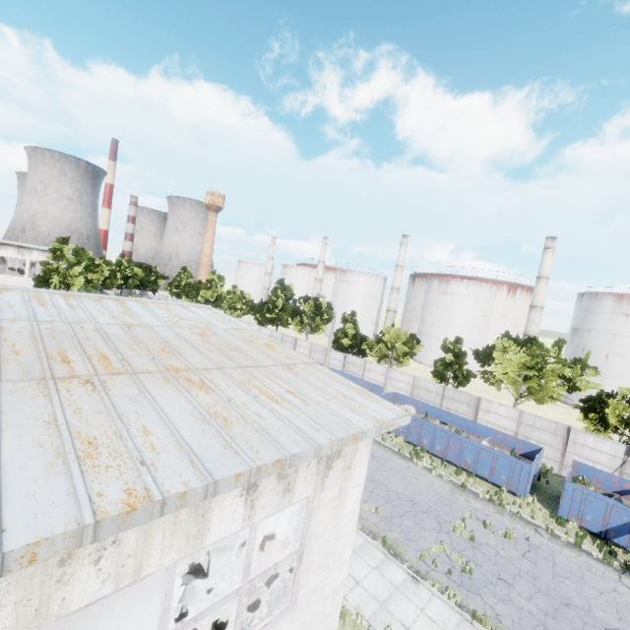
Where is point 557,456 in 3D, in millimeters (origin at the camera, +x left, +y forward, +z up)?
(-17970, 23328, -10461)

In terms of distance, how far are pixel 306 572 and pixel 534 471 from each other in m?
20.8

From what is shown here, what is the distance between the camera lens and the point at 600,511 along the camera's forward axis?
1642 cm

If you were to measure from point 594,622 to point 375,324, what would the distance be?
66933mm

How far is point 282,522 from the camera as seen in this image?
7.30 meters

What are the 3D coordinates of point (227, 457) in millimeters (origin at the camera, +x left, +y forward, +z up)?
(976, 3529, -1594)

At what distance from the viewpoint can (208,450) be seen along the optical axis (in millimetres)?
3562

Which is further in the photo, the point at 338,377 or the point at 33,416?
the point at 338,377

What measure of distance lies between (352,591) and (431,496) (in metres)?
8.42

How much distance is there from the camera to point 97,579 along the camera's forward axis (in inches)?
114

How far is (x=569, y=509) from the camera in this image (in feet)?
56.6

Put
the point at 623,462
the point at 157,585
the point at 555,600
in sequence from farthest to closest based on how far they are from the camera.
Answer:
the point at 623,462, the point at 555,600, the point at 157,585

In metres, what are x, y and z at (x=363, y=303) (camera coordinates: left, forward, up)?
(-11.61, 75.06, 2.70)

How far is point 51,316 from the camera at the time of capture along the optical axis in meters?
6.58

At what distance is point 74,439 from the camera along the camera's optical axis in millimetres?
3213

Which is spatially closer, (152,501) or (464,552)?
(152,501)

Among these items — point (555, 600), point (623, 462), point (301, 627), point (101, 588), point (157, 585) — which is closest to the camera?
point (101, 588)

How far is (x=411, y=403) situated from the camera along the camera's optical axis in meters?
28.5

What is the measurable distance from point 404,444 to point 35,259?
185ft

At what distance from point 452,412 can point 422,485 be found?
461 inches

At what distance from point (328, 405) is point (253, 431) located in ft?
5.82

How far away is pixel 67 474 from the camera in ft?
9.07

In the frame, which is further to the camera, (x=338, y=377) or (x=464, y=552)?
(x=464, y=552)
